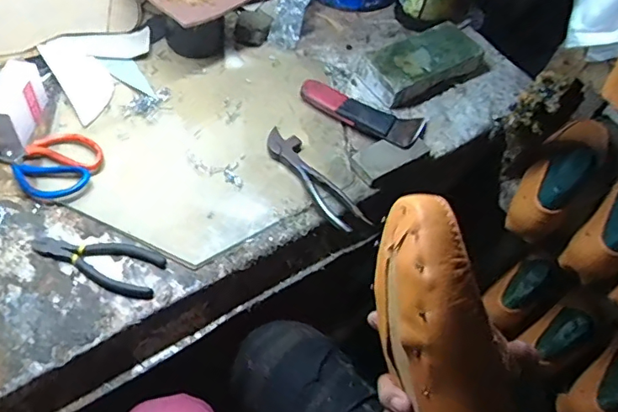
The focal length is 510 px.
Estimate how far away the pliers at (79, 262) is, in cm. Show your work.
Edges: (32, 249), (152, 290)
Real size parallel to the image plane ≈ 14.6 cm
Size in the image = √((152 − 32)² + (290 − 249)²) = 127 px
Distance from the camera = focal length × real size ÷ size in the image = 510 × 14.6 ÷ 127 = 58.6 cm
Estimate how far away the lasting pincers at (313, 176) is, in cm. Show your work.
Edges: (268, 134), (352, 230)
Real size parallel to the image plane ≈ 16.8 cm
Size in the image = √((352 − 268)² + (230 − 134)²) = 128 px
Distance from the camera = focal length × real size ÷ size in the image = 510 × 16.8 ÷ 128 = 66.9 cm
